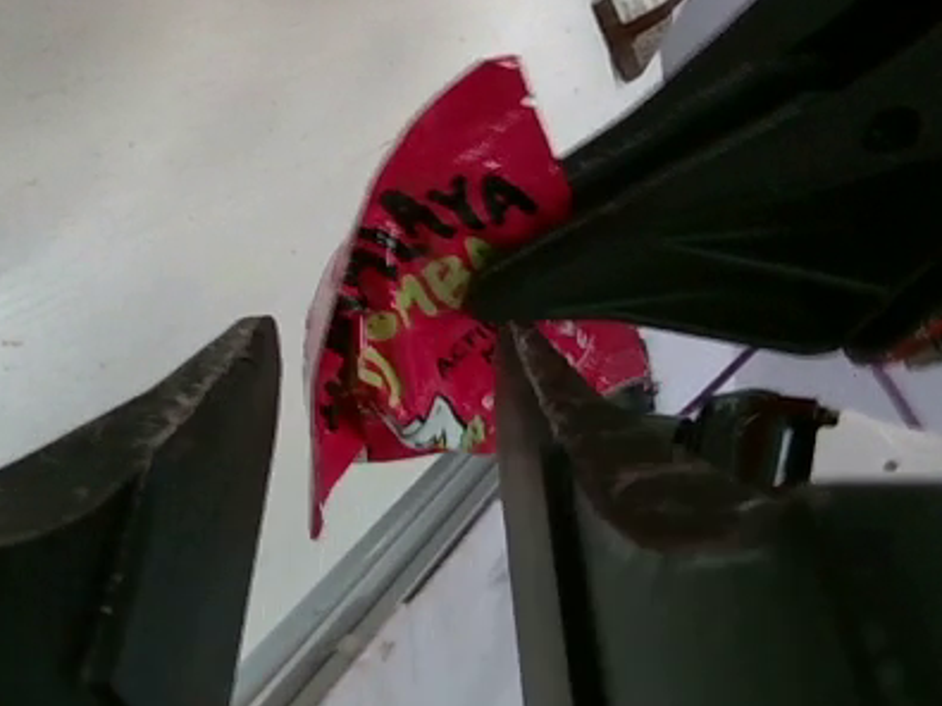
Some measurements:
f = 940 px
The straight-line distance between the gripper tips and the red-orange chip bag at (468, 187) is 3.5 centimeters.
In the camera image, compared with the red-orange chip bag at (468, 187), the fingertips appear lower.
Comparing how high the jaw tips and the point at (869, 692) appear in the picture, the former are higher.
